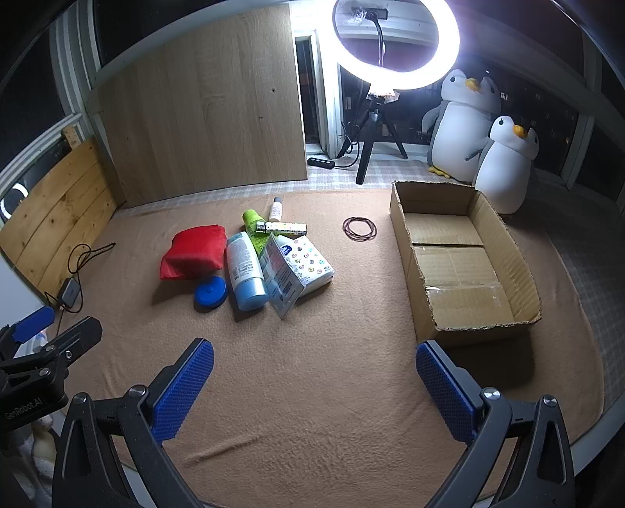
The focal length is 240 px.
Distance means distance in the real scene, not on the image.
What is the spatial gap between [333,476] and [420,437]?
0.10 metres

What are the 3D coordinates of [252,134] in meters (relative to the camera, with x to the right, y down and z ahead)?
(-0.130, -0.287, 0.439)

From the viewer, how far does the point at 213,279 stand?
333 millimetres

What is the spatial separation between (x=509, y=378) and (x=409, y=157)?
54.9 cm

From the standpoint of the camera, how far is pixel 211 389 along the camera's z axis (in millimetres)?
246

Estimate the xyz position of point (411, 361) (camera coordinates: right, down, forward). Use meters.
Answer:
(0.112, 0.103, 0.248)

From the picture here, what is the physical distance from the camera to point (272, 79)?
0.36m

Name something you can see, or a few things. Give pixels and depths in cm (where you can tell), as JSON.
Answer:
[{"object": "ring light", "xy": [395, 42]}, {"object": "green bottle", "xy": [253, 224], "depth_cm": 38.9}, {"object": "blue round lid", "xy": [211, 292], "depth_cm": 32.0}, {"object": "small white bottle", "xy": [276, 208], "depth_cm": 41.5}, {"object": "patterned box", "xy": [296, 266], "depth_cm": 31.1}, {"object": "red pouch", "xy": [193, 252], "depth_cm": 33.1}]

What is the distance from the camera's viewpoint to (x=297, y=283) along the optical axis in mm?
286

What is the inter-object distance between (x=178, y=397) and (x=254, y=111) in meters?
0.51

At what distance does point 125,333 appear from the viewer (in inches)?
11.80

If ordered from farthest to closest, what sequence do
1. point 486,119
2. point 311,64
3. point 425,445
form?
point 311,64, point 486,119, point 425,445

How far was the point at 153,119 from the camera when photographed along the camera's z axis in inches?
15.61

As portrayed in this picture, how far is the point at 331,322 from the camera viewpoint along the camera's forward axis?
29.0 centimetres

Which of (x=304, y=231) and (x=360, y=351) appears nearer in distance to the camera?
(x=360, y=351)

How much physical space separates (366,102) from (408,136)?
0.603ft

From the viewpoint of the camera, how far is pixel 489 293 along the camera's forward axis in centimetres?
27.7
